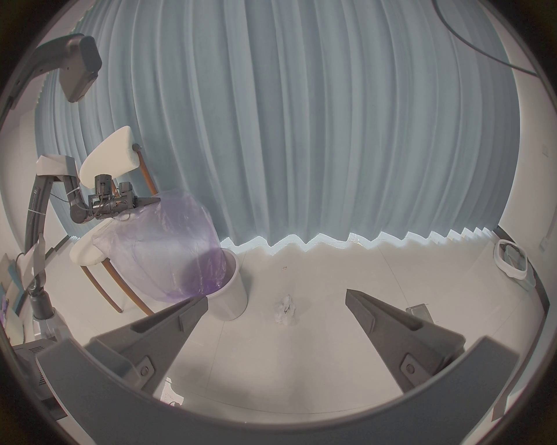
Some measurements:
**What distance separates pixel 379,283 from the camera in inches?**
24.0 inches

**I'm trying to figure out if pixel 337,91 or pixel 270,256 is closer to the camera. Which?**
Pixel 337,91

**I'd like the distance from the camera to pixel 296,87. Report lengths in inches.**
17.0 inches

**What's the distance from my viewpoint to pixel 371,241 in inches?**
33.0 inches

**For this image, determine the depth of pixel 354,253. Report lengths in inches.**
30.6 inches

